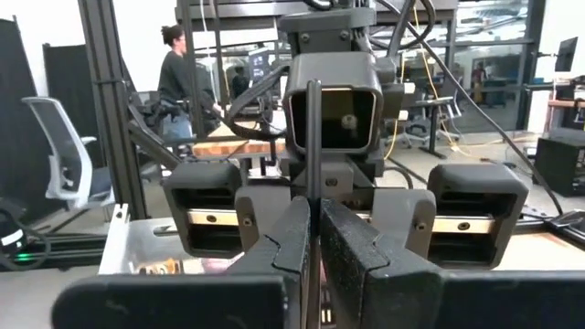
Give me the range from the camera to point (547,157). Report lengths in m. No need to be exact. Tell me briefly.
2.8 m from the camera.
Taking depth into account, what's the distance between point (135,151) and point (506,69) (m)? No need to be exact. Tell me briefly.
Around 5.8 m, point to point.
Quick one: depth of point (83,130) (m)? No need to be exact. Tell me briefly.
About 3.4 m.
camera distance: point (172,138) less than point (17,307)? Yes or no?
No.
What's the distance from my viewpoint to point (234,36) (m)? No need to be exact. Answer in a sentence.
Its depth is about 4.0 m.
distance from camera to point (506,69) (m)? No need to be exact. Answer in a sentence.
Its depth is about 4.7 m.
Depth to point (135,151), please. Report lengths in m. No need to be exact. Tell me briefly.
0.5 m, roughly.
